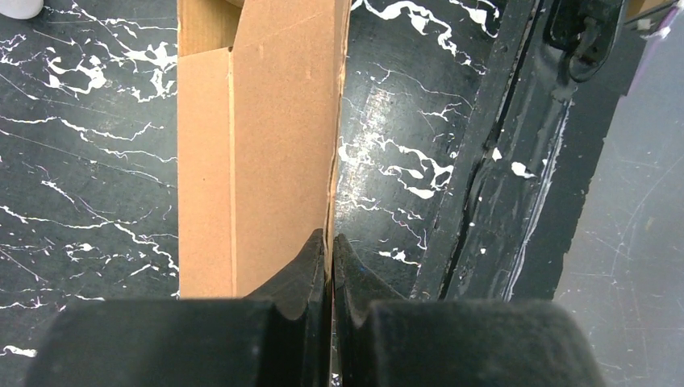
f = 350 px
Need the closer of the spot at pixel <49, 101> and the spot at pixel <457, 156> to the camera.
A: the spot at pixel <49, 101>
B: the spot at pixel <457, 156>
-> A: the spot at pixel <49, 101>
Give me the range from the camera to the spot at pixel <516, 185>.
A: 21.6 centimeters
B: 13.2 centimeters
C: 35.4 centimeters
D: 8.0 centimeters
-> C: 35.4 centimeters
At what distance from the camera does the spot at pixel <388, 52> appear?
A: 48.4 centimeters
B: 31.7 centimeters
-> B: 31.7 centimeters
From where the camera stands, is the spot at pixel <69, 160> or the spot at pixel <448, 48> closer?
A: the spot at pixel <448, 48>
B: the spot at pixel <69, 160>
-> B: the spot at pixel <69, 160>
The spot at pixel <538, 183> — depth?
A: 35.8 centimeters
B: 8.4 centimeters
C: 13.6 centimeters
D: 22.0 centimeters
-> A: 35.8 centimeters
